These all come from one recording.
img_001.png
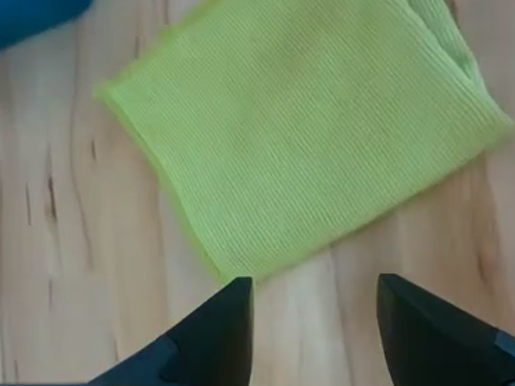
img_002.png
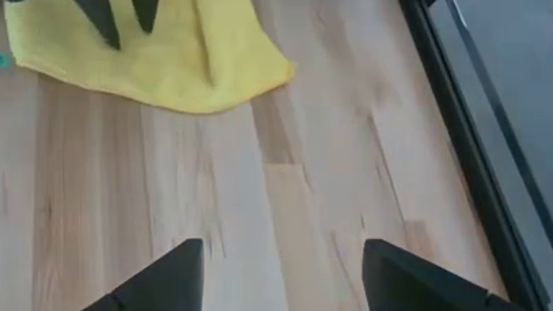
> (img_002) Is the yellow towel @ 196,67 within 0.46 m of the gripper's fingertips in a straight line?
yes
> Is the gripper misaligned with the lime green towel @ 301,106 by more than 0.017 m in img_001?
yes
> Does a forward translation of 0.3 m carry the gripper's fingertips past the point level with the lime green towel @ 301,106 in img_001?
yes
